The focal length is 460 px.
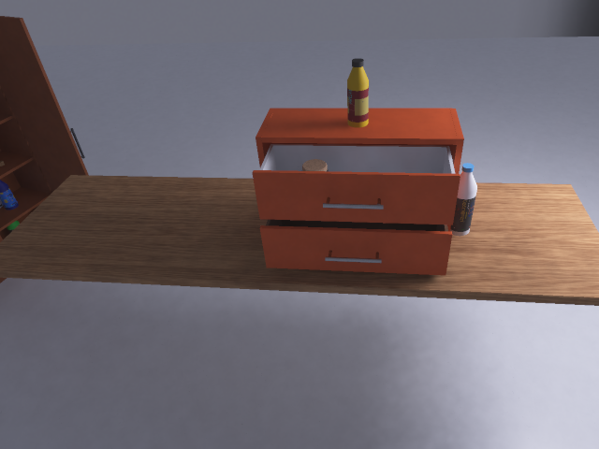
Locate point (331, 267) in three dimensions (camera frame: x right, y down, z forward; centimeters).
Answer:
(8.9, 11.4, 122.7)

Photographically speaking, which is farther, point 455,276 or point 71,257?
point 71,257

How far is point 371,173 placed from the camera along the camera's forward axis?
1052 millimetres

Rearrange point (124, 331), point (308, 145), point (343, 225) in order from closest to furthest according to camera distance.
1. point (308, 145)
2. point (343, 225)
3. point (124, 331)

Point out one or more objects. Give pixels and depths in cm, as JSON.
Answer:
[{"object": "bottle", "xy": [357, 94], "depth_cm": 115.0}]

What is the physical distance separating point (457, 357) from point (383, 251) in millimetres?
912

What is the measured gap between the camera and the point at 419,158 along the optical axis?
1209 mm

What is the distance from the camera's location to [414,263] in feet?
3.852

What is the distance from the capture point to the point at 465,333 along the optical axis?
191.1 cm

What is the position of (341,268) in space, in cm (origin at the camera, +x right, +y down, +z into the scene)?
(11.4, 11.9, 122.6)

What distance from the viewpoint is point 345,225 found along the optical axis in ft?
4.499

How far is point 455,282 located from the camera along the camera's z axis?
118.3 cm

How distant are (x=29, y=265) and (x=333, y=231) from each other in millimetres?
914

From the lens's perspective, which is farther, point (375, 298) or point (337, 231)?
point (375, 298)

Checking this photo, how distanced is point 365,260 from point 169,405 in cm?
108.9

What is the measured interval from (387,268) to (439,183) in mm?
283

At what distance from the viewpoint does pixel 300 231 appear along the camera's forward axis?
1.168 metres

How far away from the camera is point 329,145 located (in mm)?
1231
